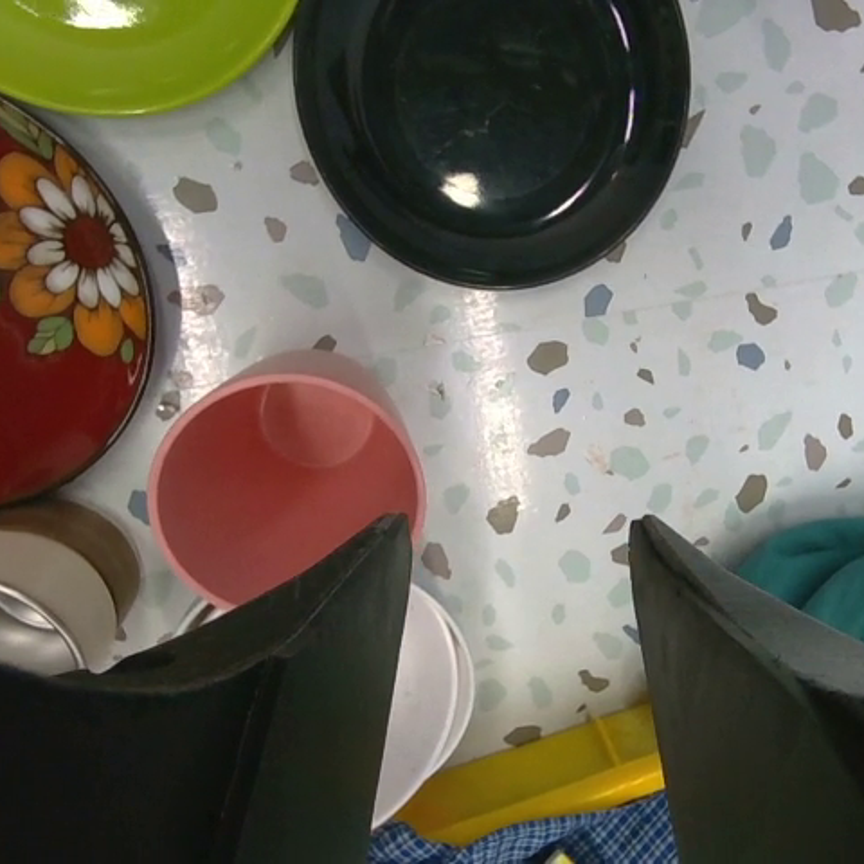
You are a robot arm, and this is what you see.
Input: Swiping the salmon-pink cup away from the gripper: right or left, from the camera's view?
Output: Left.
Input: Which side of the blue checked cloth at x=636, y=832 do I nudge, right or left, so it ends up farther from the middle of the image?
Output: Left.
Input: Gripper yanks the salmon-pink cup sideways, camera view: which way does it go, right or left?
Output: Right.
